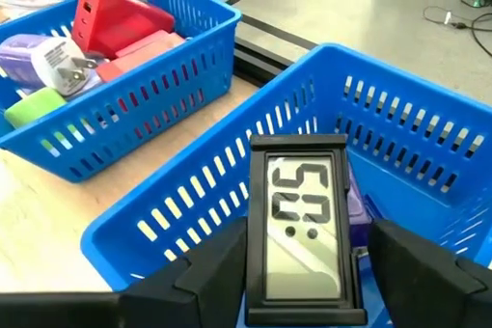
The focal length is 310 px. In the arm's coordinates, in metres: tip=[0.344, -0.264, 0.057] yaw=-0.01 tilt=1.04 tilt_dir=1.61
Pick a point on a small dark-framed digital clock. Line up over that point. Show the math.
Small dark-framed digital clock: pixel (304, 222)
Where the gripper would land: (307, 226)
Offset right in the image ≈ -0.001 m
Offset up in the image ≈ -0.006 m
Image right, in the arm's axes = (cos(yaw), sin(yaw)) = (cos(-0.01), sin(-0.01)) = (1.000, -0.010)
Image up, in the arm's axes = (-sin(yaw), cos(yaw)) = (0.010, 1.000)
Move = offset right × image right + offset up × image up = -0.001 × (1.000, -0.010) + (-0.006) × (0.010, 1.000) = (-0.001, -0.006) m
Goal = tip + move = (0.344, -0.264) + (-0.001, -0.006) = (0.343, -0.270) m
Distance to move = √((-0.001)² + (-0.006)²) = 0.006 m
Lined up already (within 0.02 m)? 0.006 < 0.02, so yes
